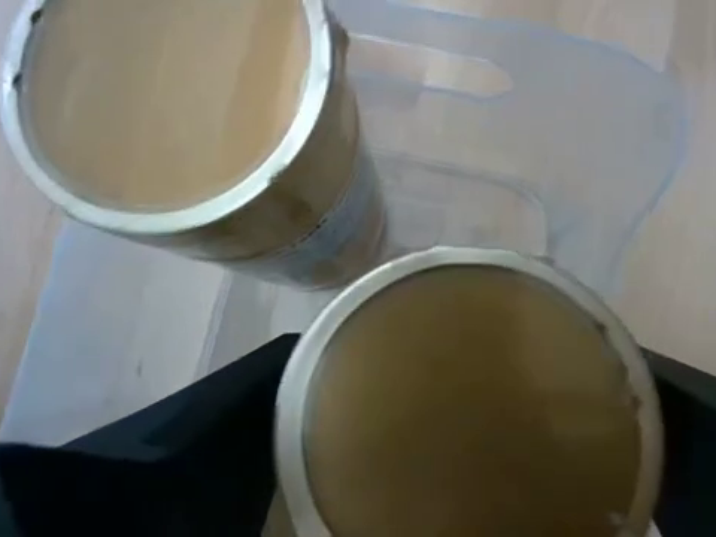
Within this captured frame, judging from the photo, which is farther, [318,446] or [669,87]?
[669,87]

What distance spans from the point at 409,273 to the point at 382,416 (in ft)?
0.076

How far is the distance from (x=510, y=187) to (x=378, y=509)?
148 mm

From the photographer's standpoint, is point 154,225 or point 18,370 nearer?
point 154,225

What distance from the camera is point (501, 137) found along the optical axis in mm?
192

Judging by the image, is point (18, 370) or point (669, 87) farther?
point (18, 370)

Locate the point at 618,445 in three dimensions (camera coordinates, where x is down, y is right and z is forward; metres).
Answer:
(0.027, 0.040, 0.071)

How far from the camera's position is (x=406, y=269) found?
0.257 feet

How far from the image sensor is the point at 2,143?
0.219 meters

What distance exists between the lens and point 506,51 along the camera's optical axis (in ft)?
0.641

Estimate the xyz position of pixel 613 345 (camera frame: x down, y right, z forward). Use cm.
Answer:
(1.2, 4.0, 7.3)

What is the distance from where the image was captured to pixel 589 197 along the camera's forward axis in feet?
0.611

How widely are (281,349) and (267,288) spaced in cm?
10.4

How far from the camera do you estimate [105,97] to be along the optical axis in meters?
0.085

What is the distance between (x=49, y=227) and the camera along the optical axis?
0.698 ft

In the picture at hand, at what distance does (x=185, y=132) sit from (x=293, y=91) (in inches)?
0.75

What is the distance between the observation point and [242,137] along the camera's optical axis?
0.263ft
